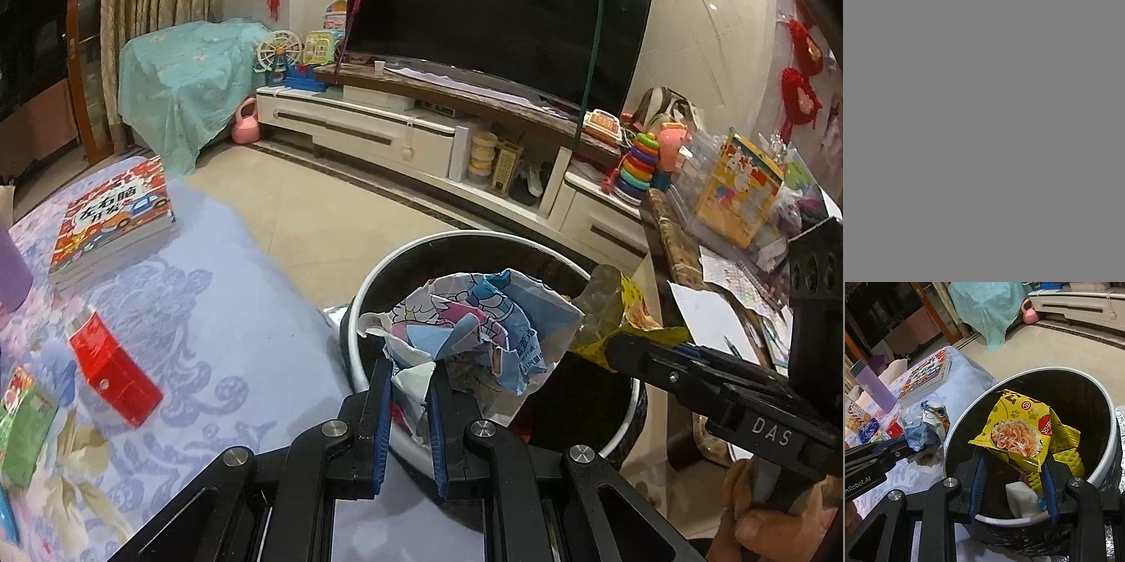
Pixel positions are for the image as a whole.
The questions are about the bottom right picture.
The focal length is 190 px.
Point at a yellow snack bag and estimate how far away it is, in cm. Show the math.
Location: (1022, 429)
Edges: (1010, 465), (1045, 404)
Size in the image = sqrt((1045 - 1010)^2 + (465 - 404)^2) = 70 px
Actual size ≈ 4.2 cm
Distance = focal length * actual size / size in the image = 190 * 4.2 / 70 = 11.4 cm
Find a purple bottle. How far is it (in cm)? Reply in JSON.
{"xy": [875, 386], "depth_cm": 48.3}
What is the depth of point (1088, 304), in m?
1.101
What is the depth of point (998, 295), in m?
1.671
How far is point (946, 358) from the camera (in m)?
0.529
